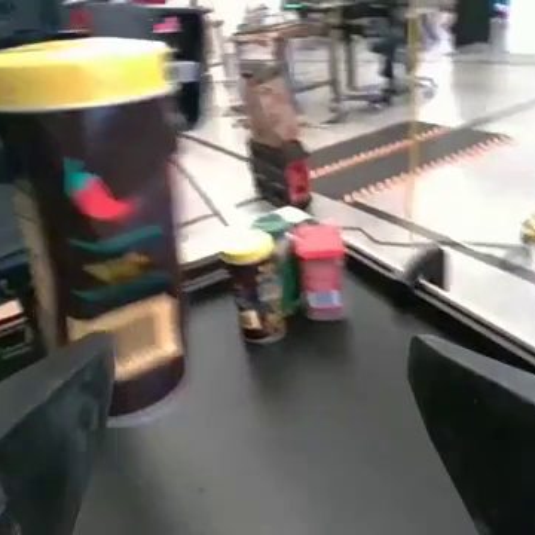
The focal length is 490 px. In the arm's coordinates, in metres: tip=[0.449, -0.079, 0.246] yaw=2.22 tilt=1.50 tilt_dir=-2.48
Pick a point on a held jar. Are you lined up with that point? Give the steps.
Held jar: pixel (94, 223)
Spot straight below the gripper: below the picture
Gap right in the picture ≈ -0.040 m
Gap up in the picture ≈ 0.033 m
Picture right, in the arm's axes = (cos(yaw), sin(yaw)) = (cos(2.22), sin(2.22)) = (-0.605, 0.797)
Picture up, in the arm's axes = (-sin(yaw), cos(yaw)) = (-0.797, -0.605)
Move = gap right × picture right + gap up × picture up = -0.040 × (-0.605, 0.797) + 0.033 × (-0.797, -0.605) = (-0.002, -0.052) m
Goal = tip + move = (0.449, -0.079) + (-0.002, -0.052) = (0.447, -0.131) m
Length of the move = √((-0.002)² + (-0.052)²) = 0.052 m
Lined up (within 0.02 m)? 0.052 ≥ 0.02, so no
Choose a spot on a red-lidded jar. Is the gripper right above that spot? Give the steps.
Red-lidded jar: pixel (318, 271)
Spot straight below the gripper: below the picture
Gap right in the picture ≈ 0.060 m
Gap up in the picture ≈ 0.365 m
Picture right, in the arm's axes = (cos(yaw), sin(yaw)) = (cos(2.22), sin(2.22)) = (-0.605, 0.797)
Picture up, in the arm's axes = (-sin(yaw), cos(yaw)) = (-0.797, -0.605)
Move = gap right × picture right + gap up × picture up = 0.060 × (-0.605, 0.797) + 0.365 × (-0.797, -0.605) = (-0.327, -0.173) m
Goal = tip + move = (0.449, -0.079) + (-0.327, -0.173) = (0.122, -0.252) m
Length of the move = √((-0.327)² + (-0.173)²) = 0.370 m
Lined up (within 0.02 m)? 0.370 ≥ 0.02, so no
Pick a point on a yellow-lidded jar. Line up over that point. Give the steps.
Yellow-lidded jar: pixel (254, 286)
Spot straight below the gripper: below the picture
Gap right in the picture ≈ -0.007 m
Gap up in the picture ≈ 0.346 m
Picture right, in the arm's axes = (cos(yaw), sin(yaw)) = (cos(2.22), sin(2.22)) = (-0.605, 0.797)
Picture up, in the arm's axes = (-sin(yaw), cos(yaw)) = (-0.797, -0.605)
Move = gap right × picture right + gap up × picture up = -0.007 × (-0.605, 0.797) + 0.346 × (-0.797, -0.605) = (-0.272, -0.215) m
Goal = tip + move = (0.449, -0.079) + (-0.272, -0.215) = (0.177, -0.294) m
Length of the move = √((-0.272)² + (-0.215)²) = 0.347 m
Lined up already (within 0.02 m)? 0.347 ≥ 0.02, so no
